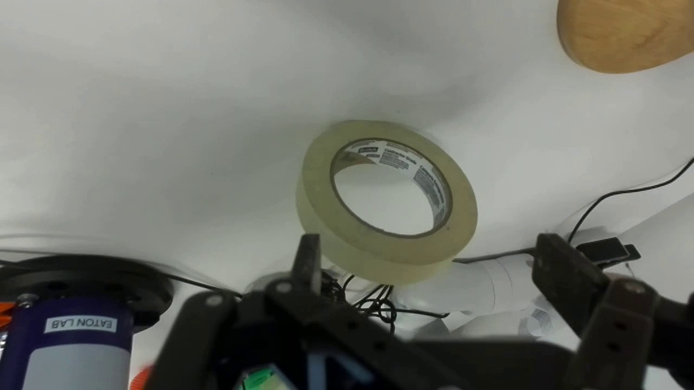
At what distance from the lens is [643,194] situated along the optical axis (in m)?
0.510

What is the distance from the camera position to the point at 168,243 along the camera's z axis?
0.357 m

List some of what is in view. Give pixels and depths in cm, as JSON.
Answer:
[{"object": "printed strip", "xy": [398, 155], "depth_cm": 27.7}, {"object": "white label", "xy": [82, 324], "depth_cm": 33.8}, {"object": "tape", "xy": [391, 247], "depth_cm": 20.2}]

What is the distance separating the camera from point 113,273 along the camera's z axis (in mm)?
347

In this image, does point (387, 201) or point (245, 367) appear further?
point (387, 201)

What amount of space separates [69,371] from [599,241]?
60.7cm

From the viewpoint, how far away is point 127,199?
0.297 meters

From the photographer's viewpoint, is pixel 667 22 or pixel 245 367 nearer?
pixel 245 367

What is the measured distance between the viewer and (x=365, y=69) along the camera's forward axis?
249 millimetres

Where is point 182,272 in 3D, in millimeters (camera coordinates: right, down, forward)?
(-168, 79, 405)

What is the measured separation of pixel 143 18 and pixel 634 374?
9.00 inches

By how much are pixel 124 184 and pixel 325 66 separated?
168 mm

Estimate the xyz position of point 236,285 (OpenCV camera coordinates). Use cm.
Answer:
(-12.9, 10.3, 45.8)

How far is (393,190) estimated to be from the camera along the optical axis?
1.223 feet

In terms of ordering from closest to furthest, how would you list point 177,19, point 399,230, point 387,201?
point 177,19 → point 387,201 → point 399,230

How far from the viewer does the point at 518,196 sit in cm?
43.8

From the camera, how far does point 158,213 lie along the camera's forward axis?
31.9 cm

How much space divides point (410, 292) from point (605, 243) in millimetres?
281
